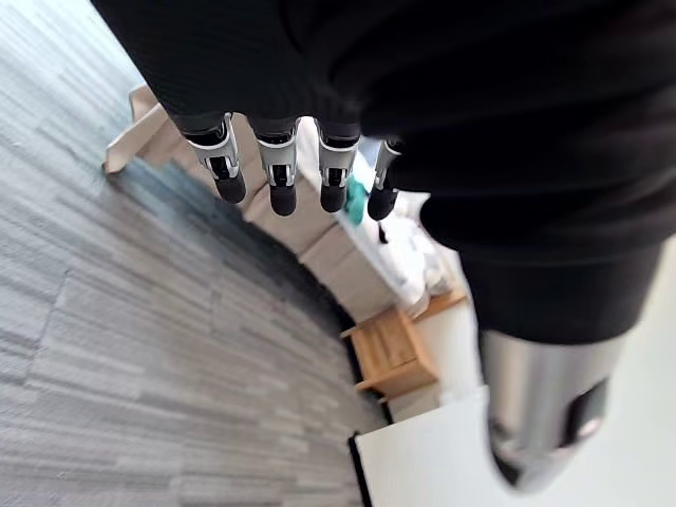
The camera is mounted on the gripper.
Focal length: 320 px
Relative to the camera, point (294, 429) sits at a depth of 122.6 centimetres.
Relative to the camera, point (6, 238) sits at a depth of 68.9 centimetres.
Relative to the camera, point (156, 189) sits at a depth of 120.6 centimetres.
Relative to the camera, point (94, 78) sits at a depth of 119.6 centimetres.
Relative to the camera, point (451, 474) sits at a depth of 121.7 centimetres.
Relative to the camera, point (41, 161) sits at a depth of 84.6 centimetres.
